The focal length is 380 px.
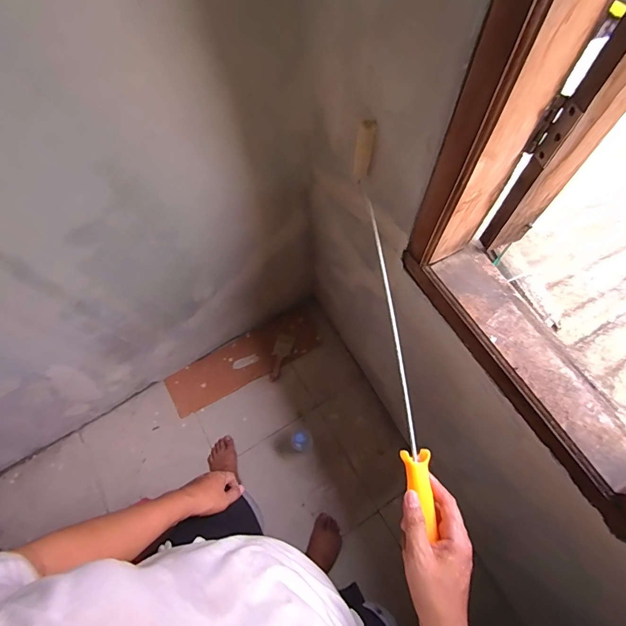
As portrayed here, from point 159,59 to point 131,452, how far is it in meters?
1.26

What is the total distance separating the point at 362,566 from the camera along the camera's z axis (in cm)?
114.6

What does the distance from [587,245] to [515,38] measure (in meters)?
0.93

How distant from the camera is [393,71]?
0.46m

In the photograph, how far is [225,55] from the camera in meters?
0.64

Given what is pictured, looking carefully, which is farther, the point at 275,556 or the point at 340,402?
the point at 340,402

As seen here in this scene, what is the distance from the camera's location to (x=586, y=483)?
0.49m

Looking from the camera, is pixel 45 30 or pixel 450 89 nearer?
pixel 450 89

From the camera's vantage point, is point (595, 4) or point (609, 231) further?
point (609, 231)

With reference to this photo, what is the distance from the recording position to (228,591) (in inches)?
12.87

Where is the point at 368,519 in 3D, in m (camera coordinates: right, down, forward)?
(0.177, 0.656, 1.195)

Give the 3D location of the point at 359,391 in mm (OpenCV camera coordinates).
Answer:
(168, 285, 1370)

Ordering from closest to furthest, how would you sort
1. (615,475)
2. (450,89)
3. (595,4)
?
(595,4) → (450,89) → (615,475)

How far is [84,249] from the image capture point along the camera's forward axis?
0.78 meters

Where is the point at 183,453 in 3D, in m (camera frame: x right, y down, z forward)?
(-0.471, 0.512, 1.368)

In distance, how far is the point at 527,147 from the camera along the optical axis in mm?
453

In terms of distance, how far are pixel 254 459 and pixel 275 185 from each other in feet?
3.10

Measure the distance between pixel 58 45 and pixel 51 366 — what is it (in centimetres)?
81.0

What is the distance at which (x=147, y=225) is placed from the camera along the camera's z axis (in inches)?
32.01

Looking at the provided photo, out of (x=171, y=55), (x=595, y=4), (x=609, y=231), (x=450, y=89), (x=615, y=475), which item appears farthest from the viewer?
(x=609, y=231)

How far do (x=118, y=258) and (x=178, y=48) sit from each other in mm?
444

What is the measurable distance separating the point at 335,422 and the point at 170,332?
2.153ft

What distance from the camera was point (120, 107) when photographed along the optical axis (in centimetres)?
61.6
